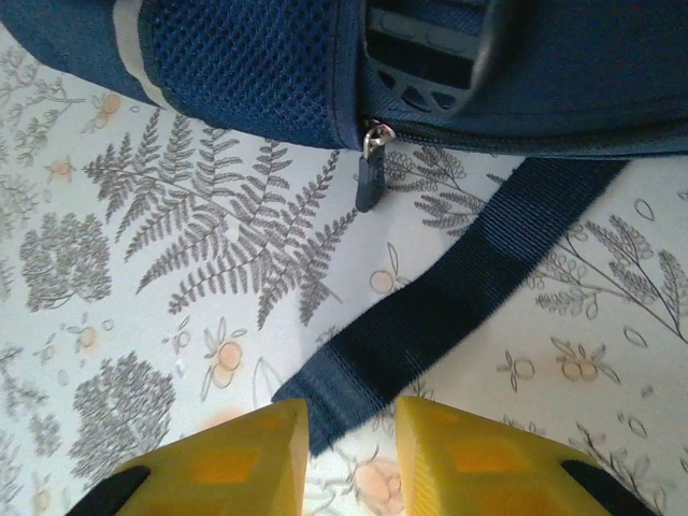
<question>How far is the strap seen at (452, 290) in front of your fingers, counting only the direction they point? In millimetres, please. Number only.</question>
<answer>49</answer>
<question>How far sideways must you move the gripper to be aligned with the strap seen at (452, 290)? In millimetres, please. Number only. Positive means right.</question>
<answer>33</answer>
<question>In the end effector frame, what up/down move lines me up with the strap seen at (452, 290)? In millimetres, please. Number only. Positive means up.</question>
<answer>5</answer>
